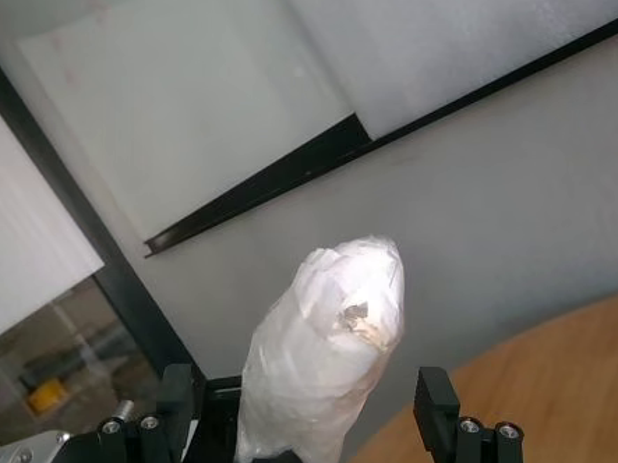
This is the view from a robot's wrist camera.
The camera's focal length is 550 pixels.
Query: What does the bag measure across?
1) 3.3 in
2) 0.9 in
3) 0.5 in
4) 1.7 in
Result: 4
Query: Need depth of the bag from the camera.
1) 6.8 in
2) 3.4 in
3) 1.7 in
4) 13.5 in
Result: 1
